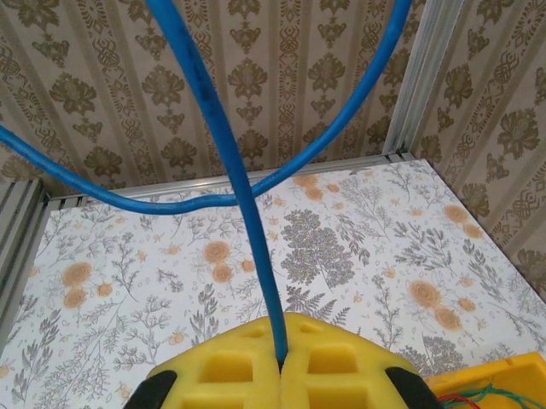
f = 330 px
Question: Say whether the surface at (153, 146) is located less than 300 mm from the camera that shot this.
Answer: No.

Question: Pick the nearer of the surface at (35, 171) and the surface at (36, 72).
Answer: The surface at (36, 72).

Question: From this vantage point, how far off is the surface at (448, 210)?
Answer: 571 mm.

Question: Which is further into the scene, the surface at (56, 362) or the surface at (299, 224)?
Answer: The surface at (299, 224).

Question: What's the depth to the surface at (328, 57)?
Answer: 573 mm.

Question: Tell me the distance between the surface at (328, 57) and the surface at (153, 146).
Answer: 356 mm.

